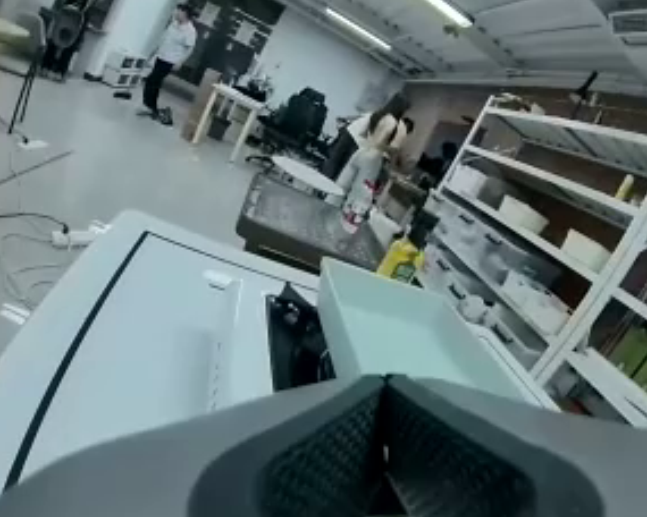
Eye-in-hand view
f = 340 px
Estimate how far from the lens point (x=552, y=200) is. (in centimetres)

255.7cm from the camera.

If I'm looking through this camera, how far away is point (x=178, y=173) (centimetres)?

Approximately 298.0cm.

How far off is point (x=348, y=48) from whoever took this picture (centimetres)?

Point (x=348, y=48) sits about 452.3cm away.

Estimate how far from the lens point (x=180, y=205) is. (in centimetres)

About 250.5cm.

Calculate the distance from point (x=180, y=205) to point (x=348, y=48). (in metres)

That's roughly 3.672m.

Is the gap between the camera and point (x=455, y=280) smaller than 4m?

yes

